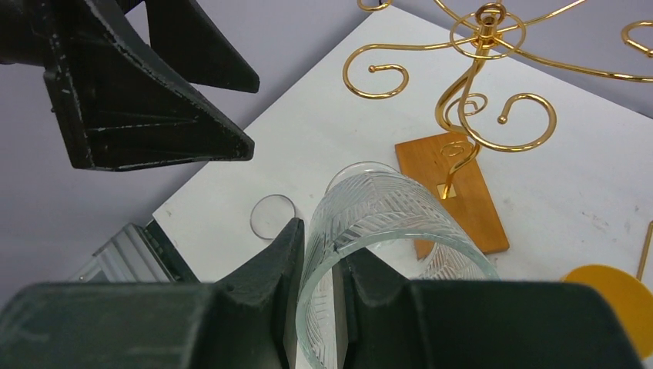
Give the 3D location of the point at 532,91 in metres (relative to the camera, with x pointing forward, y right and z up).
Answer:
(0.596, 0.375, 0.168)

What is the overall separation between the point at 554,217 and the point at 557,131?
156 mm

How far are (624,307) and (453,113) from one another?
0.395 meters

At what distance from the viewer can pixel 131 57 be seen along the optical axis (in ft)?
0.449

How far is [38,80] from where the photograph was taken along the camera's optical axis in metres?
0.437

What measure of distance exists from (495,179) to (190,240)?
0.546 metres

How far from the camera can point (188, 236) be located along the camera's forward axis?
62.7cm

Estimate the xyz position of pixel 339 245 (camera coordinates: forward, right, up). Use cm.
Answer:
(10.6, 0.5, -1.9)

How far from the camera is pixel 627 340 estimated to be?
0.030 metres

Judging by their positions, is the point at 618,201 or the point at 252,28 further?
the point at 252,28

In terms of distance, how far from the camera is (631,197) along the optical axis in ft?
1.586

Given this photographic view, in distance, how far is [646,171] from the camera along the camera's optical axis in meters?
0.494

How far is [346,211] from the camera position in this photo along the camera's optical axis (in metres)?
0.122

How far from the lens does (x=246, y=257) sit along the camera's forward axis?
0.581 m

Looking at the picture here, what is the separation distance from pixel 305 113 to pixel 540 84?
1.447 ft

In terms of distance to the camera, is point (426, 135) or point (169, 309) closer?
point (169, 309)

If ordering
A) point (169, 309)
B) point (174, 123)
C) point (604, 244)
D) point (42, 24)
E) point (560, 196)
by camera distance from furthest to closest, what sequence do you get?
point (560, 196), point (604, 244), point (174, 123), point (42, 24), point (169, 309)
